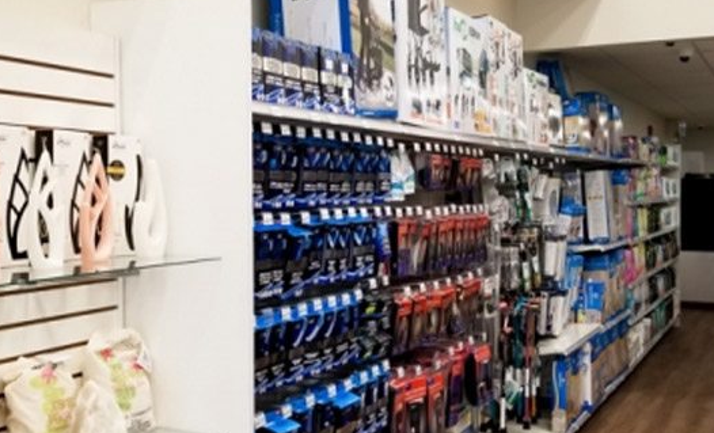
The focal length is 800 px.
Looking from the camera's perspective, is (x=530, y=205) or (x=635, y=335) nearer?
(x=530, y=205)

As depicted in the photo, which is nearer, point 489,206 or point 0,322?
point 0,322

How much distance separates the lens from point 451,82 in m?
3.56

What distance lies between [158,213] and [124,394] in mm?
488

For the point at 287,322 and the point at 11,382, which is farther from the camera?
the point at 287,322

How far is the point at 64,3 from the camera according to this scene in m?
2.25

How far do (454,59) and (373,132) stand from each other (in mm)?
794

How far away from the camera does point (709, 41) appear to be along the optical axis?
5.81 metres

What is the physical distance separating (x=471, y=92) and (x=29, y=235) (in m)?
2.37

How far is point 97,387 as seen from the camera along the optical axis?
1985mm

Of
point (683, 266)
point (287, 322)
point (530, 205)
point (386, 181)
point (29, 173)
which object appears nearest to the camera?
point (29, 173)

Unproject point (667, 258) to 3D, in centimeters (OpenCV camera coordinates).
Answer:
(369, 50, 940)

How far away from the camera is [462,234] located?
3.78 metres

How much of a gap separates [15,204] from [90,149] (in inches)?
11.5

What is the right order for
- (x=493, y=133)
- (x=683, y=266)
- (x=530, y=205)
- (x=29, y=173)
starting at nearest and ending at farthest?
(x=29, y=173) < (x=493, y=133) < (x=530, y=205) < (x=683, y=266)

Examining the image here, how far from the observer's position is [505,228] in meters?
4.69

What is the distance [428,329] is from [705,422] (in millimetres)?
3527

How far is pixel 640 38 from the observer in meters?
5.67

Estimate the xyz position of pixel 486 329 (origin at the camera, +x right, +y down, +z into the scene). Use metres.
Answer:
(0.66, 0.57, 4.05)

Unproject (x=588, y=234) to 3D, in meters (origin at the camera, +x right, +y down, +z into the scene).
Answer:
(1.83, 0.14, 6.28)

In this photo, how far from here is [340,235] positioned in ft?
8.89

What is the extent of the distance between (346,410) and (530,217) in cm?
261

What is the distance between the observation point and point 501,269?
4.57 m
